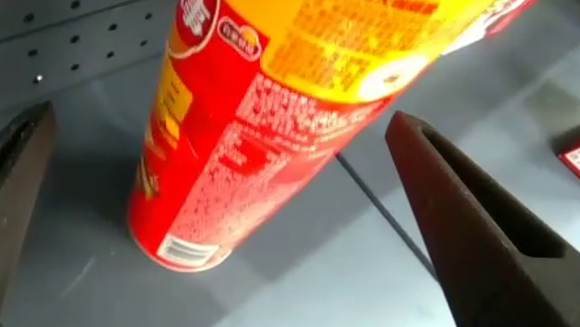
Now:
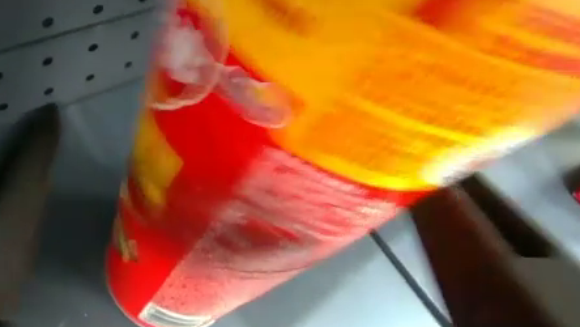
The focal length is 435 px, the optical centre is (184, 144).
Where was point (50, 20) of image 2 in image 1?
[77, 2]
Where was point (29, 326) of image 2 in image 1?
[65, 261]
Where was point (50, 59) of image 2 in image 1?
[77, 37]
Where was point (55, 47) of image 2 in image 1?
[81, 27]
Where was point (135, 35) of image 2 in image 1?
[148, 16]
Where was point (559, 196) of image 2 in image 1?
[547, 160]
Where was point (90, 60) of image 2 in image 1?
[111, 39]
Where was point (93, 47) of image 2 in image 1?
[113, 27]
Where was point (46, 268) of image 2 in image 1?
[77, 215]
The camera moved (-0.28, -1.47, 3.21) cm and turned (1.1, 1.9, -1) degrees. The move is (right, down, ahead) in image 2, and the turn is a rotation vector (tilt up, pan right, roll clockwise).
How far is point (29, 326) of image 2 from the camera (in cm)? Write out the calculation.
Match in image 1: (65, 261)
Lens distortion: small
Corrected for the turn = (65, 261) rotated by (-1.1, -1.9, 1) degrees = (47, 269)
Parallax in y = 269 - 326 = -57 px
Pixels from centre = 269 - 144 = 125 px
Depth = (focal length * move down - pixels from centre * move ahead) / parallax = (435 * (-1.47) - 125 * 3.21) / (-57) = (-639.45 - 401.25) / (-57) = -1040.7 / (-57) = 18.3 cm
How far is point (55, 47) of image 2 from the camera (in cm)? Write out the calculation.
Match in image 1: (81, 27)
Lens distortion: small
Corrected for the turn = (81, 27) rotated by (-1.1, -1.9, 1) degrees = (68, 33)
Parallax in y = 33 - 47 = -14 px
Pixels from centre = 33 - 144 = -111 px
Depth = (focal length * move down - pixels from centre * move ahead) / parallax = (435 * (-1.47) - (-111) * 3.21) / (-14) = (-639.45 - (-356.31)) / (-14) = -283.14 / (-14) = 20.2 cm
